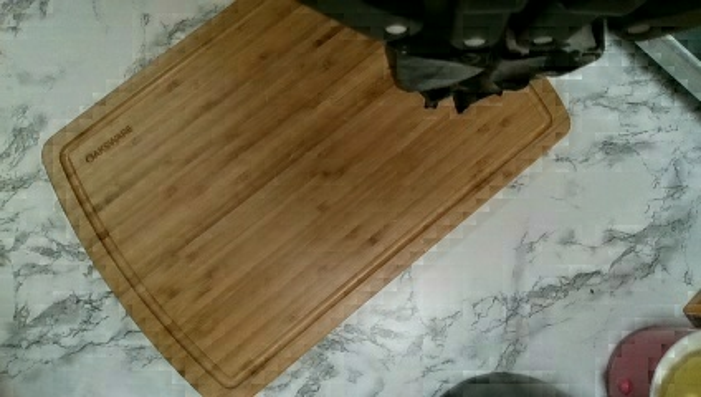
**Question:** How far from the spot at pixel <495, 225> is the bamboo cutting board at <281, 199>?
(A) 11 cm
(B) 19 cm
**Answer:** B

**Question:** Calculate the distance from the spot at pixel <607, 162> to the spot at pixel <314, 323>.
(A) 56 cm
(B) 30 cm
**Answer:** B

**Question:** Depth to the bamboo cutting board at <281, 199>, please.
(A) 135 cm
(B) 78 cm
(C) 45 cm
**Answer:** C

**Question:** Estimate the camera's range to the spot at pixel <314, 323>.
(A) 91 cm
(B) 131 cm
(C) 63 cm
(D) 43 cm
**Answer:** D

